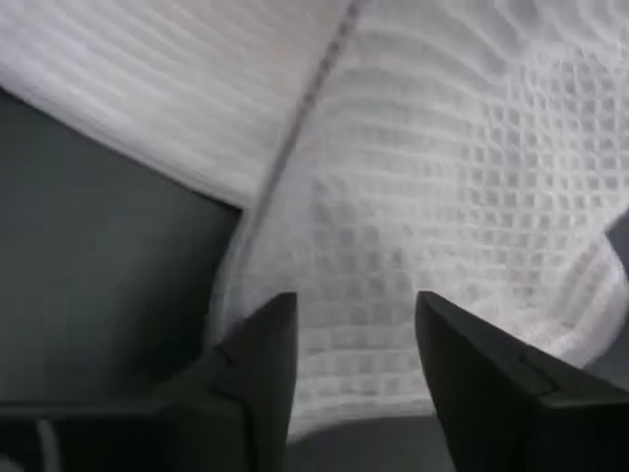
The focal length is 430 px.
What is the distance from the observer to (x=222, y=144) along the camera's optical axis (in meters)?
0.137

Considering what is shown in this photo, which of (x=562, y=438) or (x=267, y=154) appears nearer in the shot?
(x=562, y=438)

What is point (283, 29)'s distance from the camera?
0.471ft

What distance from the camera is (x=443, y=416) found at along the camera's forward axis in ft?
0.290

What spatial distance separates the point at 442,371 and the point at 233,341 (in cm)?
4.4

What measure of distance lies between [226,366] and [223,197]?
78 mm

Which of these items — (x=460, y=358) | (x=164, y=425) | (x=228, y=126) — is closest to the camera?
(x=164, y=425)

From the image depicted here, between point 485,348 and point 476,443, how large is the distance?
18 millimetres

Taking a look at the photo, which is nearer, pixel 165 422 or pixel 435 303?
pixel 165 422

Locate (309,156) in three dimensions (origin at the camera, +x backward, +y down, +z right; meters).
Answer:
(-0.136, -0.025, -0.001)

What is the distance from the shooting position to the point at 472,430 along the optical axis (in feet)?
0.248

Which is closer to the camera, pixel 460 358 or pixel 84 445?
pixel 84 445

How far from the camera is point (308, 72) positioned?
14.3 cm

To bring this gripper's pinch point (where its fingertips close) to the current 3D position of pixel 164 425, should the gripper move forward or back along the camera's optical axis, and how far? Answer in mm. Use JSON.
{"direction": "back", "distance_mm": 74}

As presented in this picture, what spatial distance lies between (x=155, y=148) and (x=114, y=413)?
11.1 centimetres

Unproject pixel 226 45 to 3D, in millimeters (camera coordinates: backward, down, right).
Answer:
(-140, -63, -29)

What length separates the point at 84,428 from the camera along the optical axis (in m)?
0.035

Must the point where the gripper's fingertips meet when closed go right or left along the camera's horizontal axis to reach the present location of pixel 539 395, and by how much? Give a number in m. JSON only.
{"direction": "right", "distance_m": 0.020}

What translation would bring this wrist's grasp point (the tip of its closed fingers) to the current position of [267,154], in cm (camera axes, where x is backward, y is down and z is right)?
(-3.0, -4.7, -2.7)

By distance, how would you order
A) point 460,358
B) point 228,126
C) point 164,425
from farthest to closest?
point 228,126
point 460,358
point 164,425

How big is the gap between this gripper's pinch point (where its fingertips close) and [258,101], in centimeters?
7.8

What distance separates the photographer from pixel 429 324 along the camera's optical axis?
0.095 metres

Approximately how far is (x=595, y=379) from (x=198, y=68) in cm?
13.3

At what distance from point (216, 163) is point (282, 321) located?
69mm

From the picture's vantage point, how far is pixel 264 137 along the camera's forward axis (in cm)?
14.0

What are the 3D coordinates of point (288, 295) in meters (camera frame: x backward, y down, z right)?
(-0.103, 0.014, -0.006)

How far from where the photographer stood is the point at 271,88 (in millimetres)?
141
